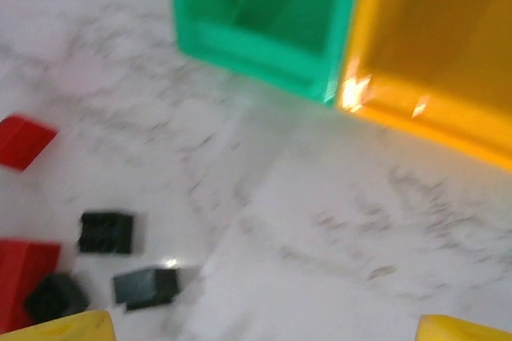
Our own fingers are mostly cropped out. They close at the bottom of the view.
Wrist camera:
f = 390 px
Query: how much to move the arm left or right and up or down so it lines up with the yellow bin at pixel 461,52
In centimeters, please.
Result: 12.0 right and 4.8 up
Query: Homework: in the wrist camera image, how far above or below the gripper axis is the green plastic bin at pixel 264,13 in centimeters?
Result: 6.9 up
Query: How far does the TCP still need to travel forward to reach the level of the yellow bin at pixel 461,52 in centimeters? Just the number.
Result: 18.0
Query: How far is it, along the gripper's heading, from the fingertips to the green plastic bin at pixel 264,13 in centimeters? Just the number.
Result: 24.1
